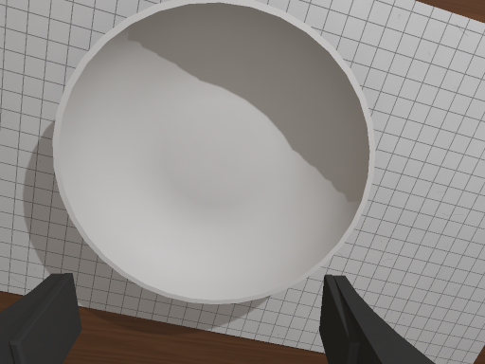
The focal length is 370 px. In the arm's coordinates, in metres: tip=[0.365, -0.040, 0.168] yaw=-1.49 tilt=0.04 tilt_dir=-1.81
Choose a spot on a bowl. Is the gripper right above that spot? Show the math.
Bowl: at (213, 150)
Spot straight below the gripper: (216, 154)
Gap right in the picture ≈ -0.002 m
Gap up in the picture ≈ 0.003 m
Picture right, in the arm's axes = (cos(yaw), sin(yaw)) = (cos(-1.49), sin(-1.49)) = (0.081, -0.997)
Picture up, in the arm's axes = (-sin(yaw), cos(yaw)) = (0.997, 0.081)
Move = gap right × picture right + gap up × picture up = -0.002 × (0.081, -0.997) + 0.003 × (0.997, 0.081) = (0.003, 0.002) m
New position = tip + move = (0.365, -0.040) + (0.003, 0.002) = (0.368, -0.038) m
Length of the move = √(0.003² + 0.002²) = 0.004 m
Lined up (within 0.02 m)? 0.004 < 0.02, so yes
